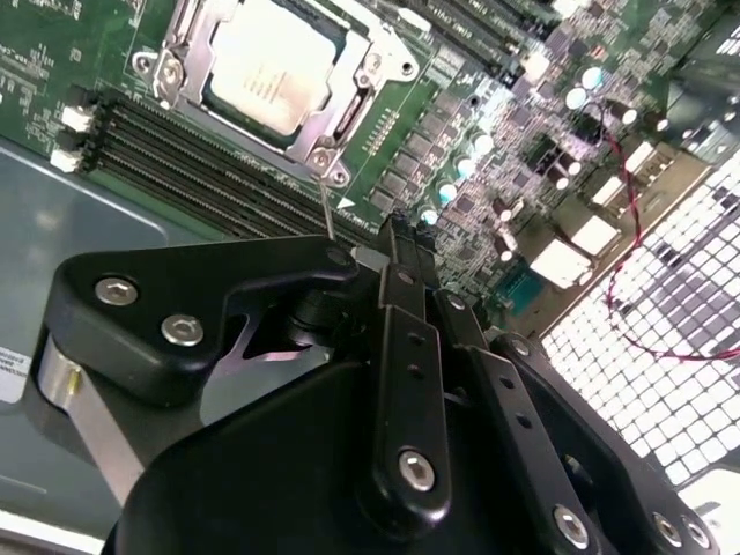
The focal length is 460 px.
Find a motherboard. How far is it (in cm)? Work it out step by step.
Position in the image: (458, 116)
Opposite edges: (44, 156), (668, 156)
Size in pixels = 668 - 44 = 624 px
Real size ≈ 27.8 cm
Depth = focal length * real size / size in pixels = 460 * 27.8 / 624 = 20.5 cm
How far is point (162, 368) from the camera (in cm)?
6.6
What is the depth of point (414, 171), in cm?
20.7
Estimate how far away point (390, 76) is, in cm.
18.8
